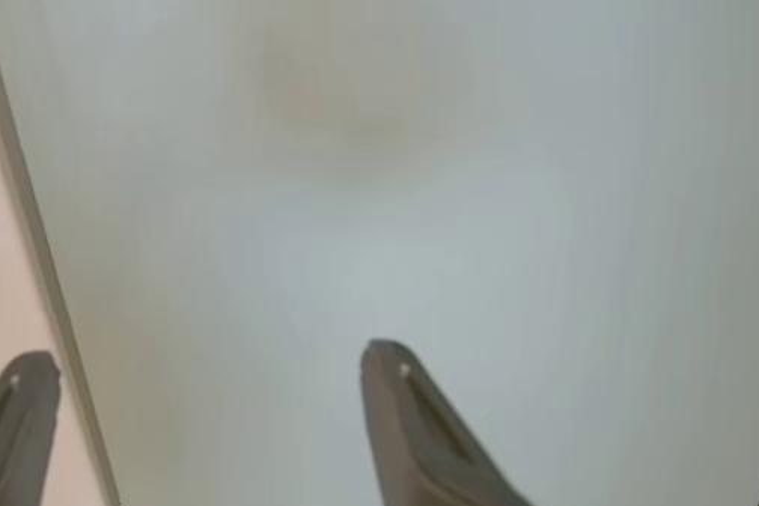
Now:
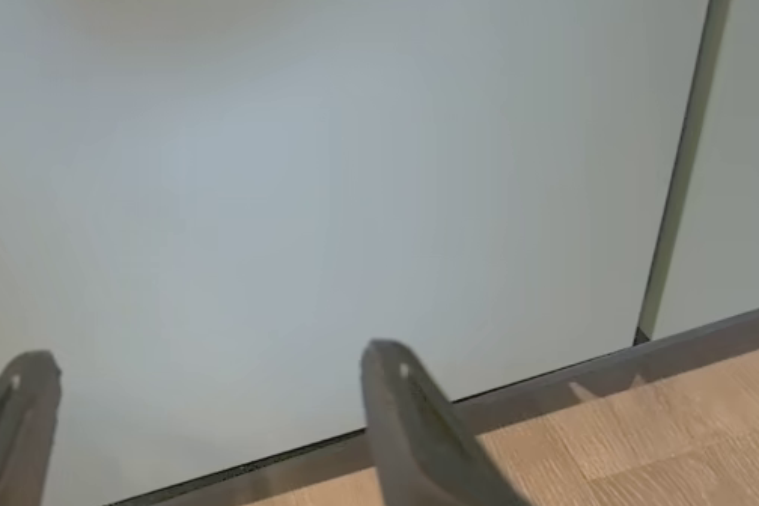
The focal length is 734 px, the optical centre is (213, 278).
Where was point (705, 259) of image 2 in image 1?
out of view
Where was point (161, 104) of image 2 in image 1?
[369, 307]
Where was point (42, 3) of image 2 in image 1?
[307, 225]
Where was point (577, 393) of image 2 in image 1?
out of view
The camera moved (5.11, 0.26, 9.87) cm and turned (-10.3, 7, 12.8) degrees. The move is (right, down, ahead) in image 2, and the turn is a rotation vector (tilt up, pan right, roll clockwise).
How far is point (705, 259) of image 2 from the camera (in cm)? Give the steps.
Same point in image 1: out of view, so can't triangulate
Depth by eye ≈ 43.1 cm
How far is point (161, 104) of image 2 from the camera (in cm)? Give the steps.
Same point in image 1: (369, 307)
Lens distortion: small
Without the rotation = (369, 307) rotated by (10.3, -7, -12.8) degrees = (267, 151)
Parallax in x = 267 - 161 = 106 px
Pixels from centre = 267 - 213 = 54 px
Depth = (focal length * move right - pixels from centre * move ahead) / parallax = (734 * 5.11 - 54 * 9.87) / 106 = (3750.74 - 532.98) / 106 = 3217.76 / 106 = 30.4 cm
